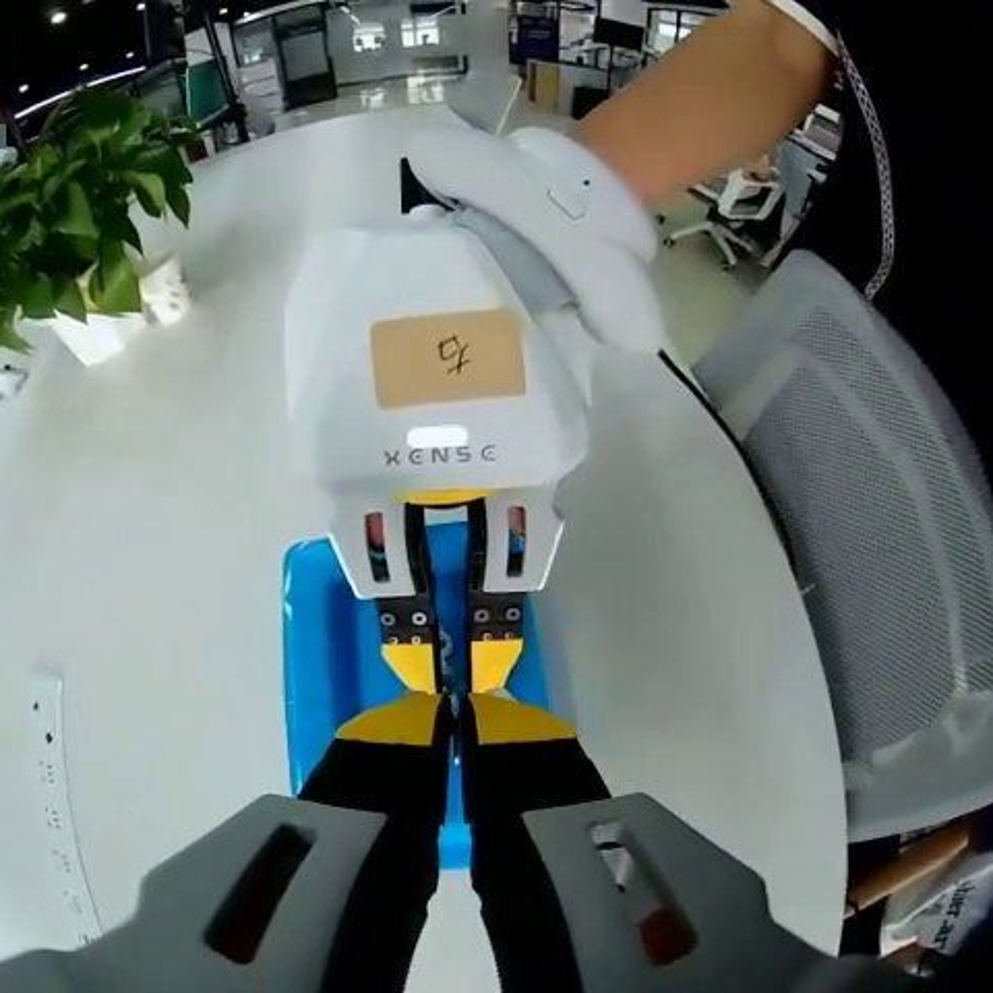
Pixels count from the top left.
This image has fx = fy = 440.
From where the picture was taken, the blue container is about 22.9 cm away.
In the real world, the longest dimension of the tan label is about 2.4 cm.
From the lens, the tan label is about 6.8 cm away.
